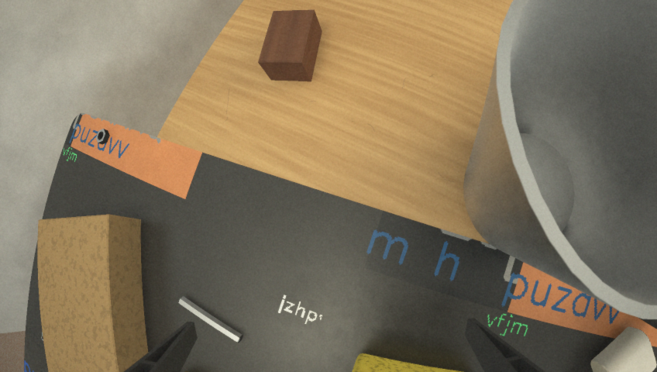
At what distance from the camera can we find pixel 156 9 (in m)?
0.325

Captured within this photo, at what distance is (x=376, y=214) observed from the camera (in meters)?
0.160

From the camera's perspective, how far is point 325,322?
15.4 centimetres

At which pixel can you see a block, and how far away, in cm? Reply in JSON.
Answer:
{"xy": [290, 46], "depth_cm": 16.1}

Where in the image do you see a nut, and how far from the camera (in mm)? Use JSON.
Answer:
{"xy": [102, 136], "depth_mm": 205}

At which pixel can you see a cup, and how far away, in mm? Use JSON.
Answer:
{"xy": [573, 147], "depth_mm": 131}

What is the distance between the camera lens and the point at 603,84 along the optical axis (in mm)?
94

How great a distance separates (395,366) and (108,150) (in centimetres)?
22.6

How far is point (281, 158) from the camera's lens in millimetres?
175

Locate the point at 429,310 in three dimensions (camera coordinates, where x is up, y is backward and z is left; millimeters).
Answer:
(-59, -146, -48)

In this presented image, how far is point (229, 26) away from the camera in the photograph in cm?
20.0

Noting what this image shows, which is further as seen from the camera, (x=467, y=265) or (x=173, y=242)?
(x=173, y=242)

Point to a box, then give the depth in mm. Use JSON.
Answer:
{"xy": [91, 293], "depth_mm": 151}

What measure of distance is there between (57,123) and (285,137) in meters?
0.289

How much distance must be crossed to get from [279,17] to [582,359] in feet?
0.815

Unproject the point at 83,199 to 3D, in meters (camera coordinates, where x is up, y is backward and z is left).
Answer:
(-0.010, -0.200, 0.180)

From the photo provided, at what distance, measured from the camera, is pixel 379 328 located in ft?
0.489

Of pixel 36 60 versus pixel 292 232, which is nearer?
pixel 292 232

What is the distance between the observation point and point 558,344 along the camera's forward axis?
129mm

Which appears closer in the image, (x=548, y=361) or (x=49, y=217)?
(x=548, y=361)

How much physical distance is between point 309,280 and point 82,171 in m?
0.191
